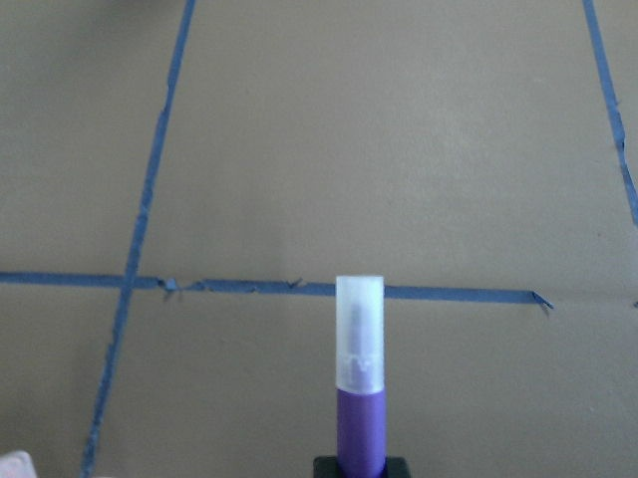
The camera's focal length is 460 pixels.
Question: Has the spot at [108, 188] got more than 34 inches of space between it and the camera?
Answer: No

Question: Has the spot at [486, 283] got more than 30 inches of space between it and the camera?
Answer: No

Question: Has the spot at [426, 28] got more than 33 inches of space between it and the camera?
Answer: No

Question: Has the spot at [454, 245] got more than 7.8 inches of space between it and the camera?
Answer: Yes

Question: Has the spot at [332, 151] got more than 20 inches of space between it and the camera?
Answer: No

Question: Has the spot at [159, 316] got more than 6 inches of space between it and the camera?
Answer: Yes

